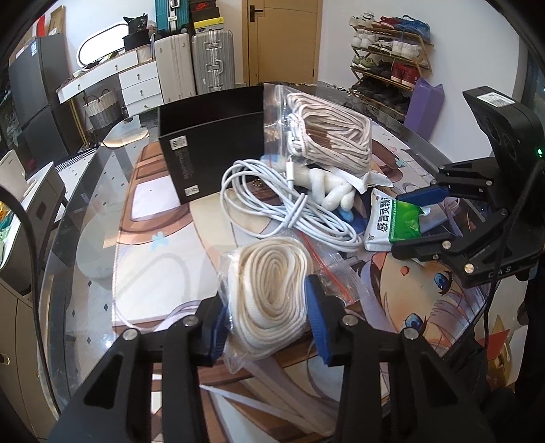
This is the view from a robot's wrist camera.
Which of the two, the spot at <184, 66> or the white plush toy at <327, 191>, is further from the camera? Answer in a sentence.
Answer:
The spot at <184, 66> is further away.
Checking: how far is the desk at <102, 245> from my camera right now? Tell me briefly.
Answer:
Somewhere near 6.2 inches.
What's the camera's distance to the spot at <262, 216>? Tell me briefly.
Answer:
Depth: 7.1 inches.
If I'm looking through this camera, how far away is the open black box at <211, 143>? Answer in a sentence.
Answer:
The camera is 6.3 inches from the open black box at <211, 143>.
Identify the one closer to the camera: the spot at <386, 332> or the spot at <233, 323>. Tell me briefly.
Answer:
The spot at <386, 332>.
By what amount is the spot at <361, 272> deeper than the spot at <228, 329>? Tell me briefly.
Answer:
Around 2.3 inches deeper.
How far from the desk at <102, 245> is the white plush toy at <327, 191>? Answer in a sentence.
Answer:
That's roughly 8.7 inches.
